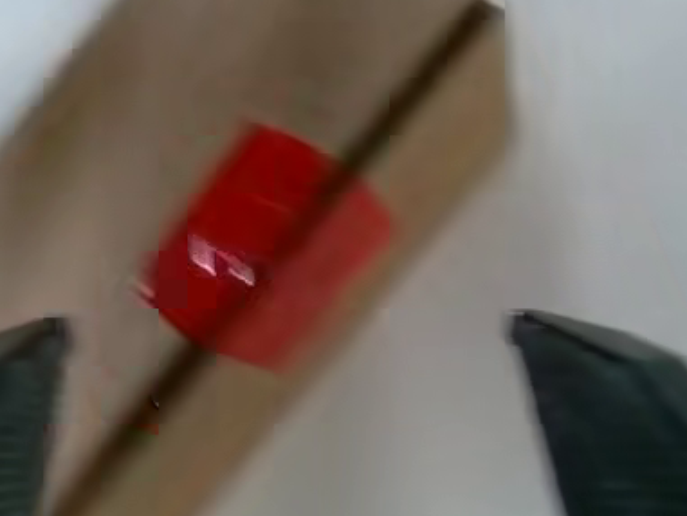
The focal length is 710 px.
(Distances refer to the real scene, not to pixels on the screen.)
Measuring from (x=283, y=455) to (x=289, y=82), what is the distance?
0.322ft

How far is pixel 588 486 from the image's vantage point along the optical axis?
0.083 m

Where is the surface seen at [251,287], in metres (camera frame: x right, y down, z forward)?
(-0.019, 0.006, 0.143)

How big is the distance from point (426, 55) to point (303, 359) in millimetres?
77

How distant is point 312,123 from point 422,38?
2.8cm

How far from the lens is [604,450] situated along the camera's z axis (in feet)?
0.258

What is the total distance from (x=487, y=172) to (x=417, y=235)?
2.7 centimetres

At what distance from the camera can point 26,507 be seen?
77 millimetres

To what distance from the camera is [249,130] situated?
15.5cm

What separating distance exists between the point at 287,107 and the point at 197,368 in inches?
2.33

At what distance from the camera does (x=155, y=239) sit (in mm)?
153

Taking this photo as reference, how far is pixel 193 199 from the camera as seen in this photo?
153mm

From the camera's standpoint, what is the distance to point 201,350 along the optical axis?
0.142 metres

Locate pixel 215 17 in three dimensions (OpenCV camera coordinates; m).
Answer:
(-0.032, -0.059, 0.173)

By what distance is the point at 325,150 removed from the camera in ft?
0.483

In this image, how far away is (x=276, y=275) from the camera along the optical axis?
14.5 cm

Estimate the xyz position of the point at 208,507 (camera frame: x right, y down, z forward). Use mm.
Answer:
(-37, 69, 191)
